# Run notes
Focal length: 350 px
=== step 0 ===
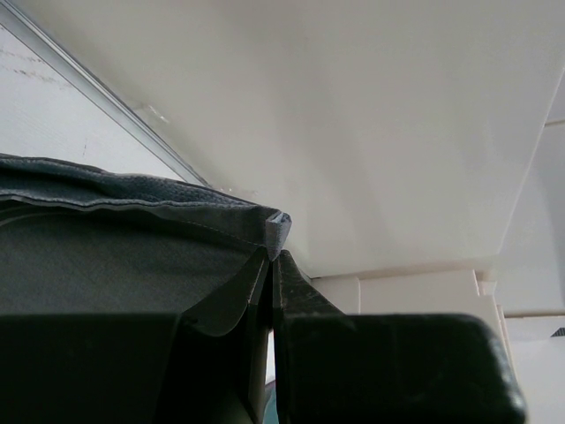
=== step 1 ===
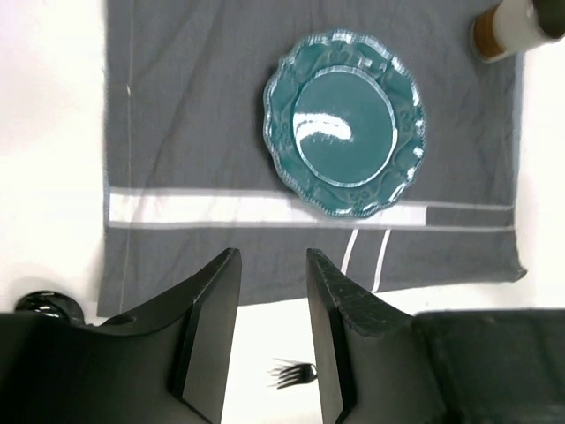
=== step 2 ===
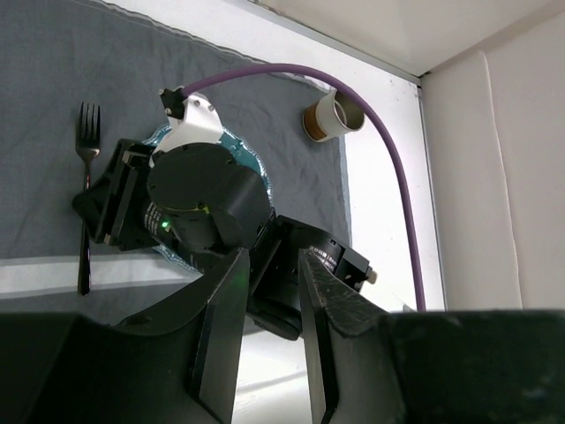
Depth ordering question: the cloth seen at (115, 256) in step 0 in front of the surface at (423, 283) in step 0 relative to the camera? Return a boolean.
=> true
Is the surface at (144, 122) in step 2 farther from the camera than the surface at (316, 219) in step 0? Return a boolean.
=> false
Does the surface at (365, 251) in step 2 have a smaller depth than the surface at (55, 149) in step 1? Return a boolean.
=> false
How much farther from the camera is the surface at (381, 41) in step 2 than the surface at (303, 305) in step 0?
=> 0.670 metres
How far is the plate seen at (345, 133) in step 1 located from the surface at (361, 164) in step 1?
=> approximately 0.041 metres
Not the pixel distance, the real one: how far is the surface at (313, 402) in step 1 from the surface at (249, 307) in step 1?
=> approximately 0.143 metres
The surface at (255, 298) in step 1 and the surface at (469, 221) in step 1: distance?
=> approximately 0.313 metres
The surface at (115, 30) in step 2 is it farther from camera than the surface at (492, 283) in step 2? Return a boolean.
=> false
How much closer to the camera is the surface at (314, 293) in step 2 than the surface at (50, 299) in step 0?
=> 0.078 metres
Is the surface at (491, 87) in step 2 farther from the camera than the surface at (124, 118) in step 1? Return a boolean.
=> true
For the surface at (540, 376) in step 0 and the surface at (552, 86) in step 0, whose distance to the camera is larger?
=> the surface at (540, 376) in step 0
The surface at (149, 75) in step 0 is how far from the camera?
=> approximately 0.455 metres
